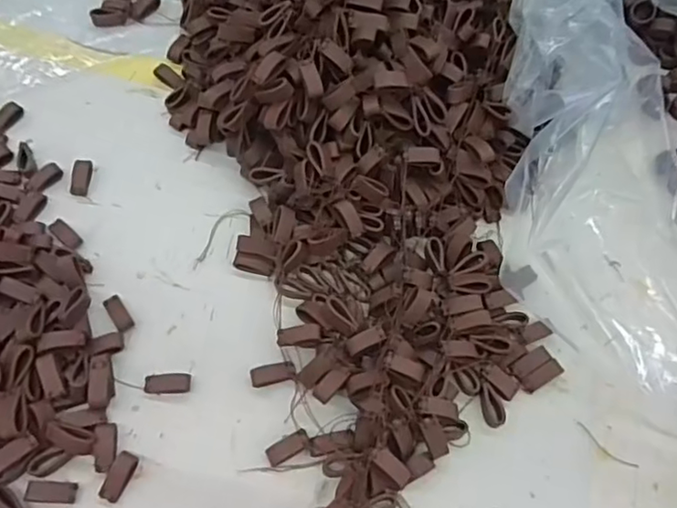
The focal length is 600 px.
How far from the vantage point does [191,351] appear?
1.092 feet

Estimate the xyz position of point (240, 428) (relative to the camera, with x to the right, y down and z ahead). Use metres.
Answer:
(-0.051, 0.092, 0.314)

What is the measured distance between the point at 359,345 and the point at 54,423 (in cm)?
15.9

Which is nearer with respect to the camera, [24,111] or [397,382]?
[397,382]

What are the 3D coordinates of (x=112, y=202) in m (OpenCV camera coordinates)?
(-0.141, -0.032, 0.372)

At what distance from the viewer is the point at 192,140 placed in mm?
387

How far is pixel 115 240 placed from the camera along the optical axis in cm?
36.1

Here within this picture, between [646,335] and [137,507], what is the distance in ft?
0.956

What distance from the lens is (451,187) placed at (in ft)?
1.196

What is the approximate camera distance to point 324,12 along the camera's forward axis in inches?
13.90

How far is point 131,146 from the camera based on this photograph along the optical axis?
0.391 metres

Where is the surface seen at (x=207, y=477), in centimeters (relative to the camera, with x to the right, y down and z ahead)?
(-6.6, 11.4, 30.3)

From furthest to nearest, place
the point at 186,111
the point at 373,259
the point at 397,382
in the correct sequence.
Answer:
1. the point at 186,111
2. the point at 373,259
3. the point at 397,382

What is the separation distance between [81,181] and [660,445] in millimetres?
368

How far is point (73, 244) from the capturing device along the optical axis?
0.353 meters

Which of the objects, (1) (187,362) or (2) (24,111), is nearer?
(1) (187,362)

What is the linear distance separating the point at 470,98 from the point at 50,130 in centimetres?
27.4

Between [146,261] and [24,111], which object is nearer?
[146,261]

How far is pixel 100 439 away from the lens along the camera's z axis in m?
0.300

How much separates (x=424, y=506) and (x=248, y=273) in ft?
0.527

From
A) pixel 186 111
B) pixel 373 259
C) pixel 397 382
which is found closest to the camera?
pixel 397 382

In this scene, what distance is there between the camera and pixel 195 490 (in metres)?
0.300

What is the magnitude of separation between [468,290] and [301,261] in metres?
0.097
